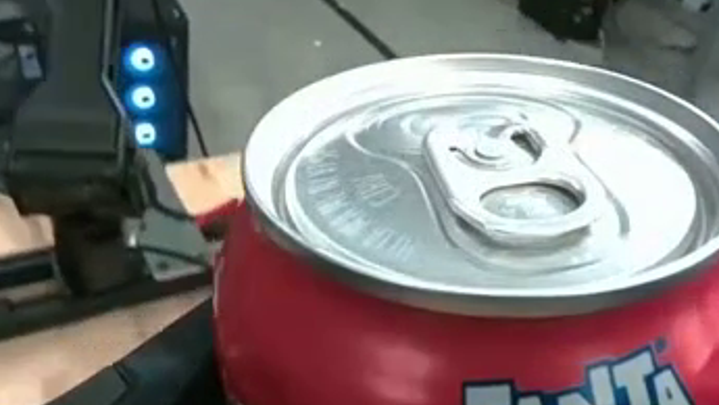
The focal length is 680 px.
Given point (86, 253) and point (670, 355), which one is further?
point (86, 253)

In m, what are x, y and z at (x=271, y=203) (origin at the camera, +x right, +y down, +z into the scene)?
(-0.009, 0.000, 0.071)

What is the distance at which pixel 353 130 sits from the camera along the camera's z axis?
0.082 m

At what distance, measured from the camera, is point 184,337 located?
0.086 m

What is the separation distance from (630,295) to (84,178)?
1.472ft

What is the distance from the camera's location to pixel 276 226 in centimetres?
6.7

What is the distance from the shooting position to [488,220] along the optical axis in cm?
6.6

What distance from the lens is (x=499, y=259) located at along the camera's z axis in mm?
63

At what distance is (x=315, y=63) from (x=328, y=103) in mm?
2756

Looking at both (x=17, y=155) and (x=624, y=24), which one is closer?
(x=17, y=155)

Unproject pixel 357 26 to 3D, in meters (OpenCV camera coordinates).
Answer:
(-0.003, -0.813, 3.142)

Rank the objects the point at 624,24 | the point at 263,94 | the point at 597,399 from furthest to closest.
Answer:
the point at 624,24 > the point at 263,94 > the point at 597,399

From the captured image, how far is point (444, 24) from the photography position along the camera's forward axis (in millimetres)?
3293

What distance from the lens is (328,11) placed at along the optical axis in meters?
3.268

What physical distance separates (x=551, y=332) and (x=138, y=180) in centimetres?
45.5

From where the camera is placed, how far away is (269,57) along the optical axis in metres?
2.787

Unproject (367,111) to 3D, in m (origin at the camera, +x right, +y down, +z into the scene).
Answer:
(0.001, -0.011, 0.085)

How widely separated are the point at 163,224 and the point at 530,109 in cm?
51.9

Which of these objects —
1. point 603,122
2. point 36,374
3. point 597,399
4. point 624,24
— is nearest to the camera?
point 597,399

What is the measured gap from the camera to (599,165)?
75 millimetres

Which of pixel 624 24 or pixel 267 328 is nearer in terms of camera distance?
pixel 267 328

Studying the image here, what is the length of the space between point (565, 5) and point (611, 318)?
3.458 metres

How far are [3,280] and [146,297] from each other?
10.4 centimetres
